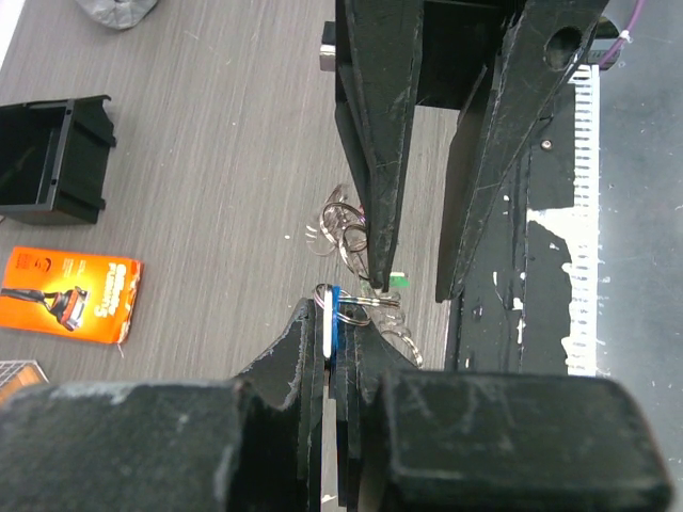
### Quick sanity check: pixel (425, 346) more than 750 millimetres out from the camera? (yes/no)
No.

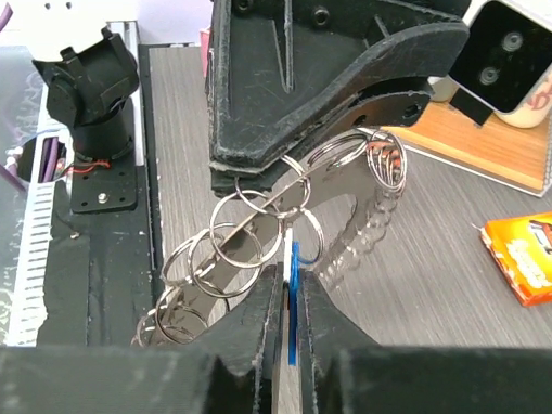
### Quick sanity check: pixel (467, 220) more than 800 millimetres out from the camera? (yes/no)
No.

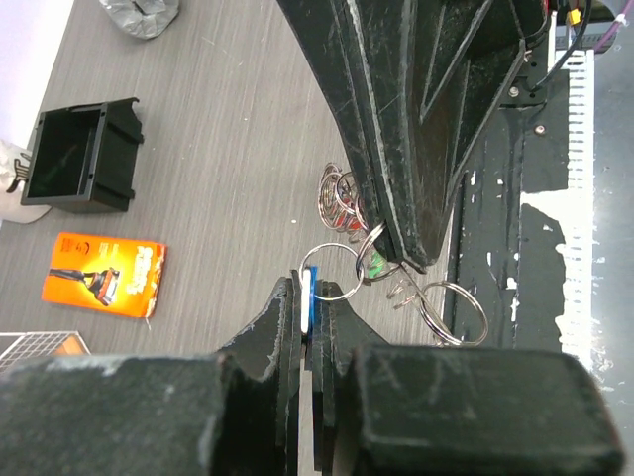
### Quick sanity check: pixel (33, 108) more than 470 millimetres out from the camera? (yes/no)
Yes.

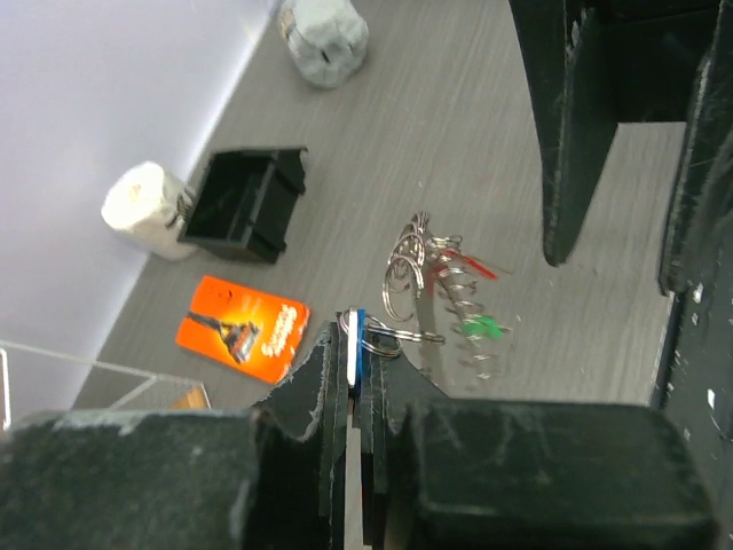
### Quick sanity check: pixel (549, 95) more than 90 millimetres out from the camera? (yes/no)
Yes.

